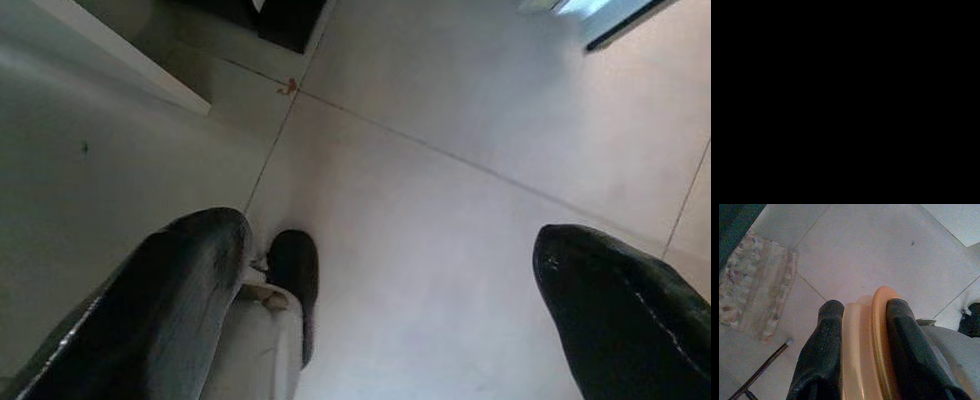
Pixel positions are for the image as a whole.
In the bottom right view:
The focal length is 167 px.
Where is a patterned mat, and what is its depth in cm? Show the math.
Pixel: (751, 285)
Edges: (737, 330), (770, 240)
Span in the image = √((770 − 737)² + (330 − 240)²) = 96 px
True span ≈ 38.8 cm
Distance from the camera = focal length × true span / span in the image = 167 × 38.8 / 96 = 67.5 cm
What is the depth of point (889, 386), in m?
0.061
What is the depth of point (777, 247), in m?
0.633
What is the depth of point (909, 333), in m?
0.064
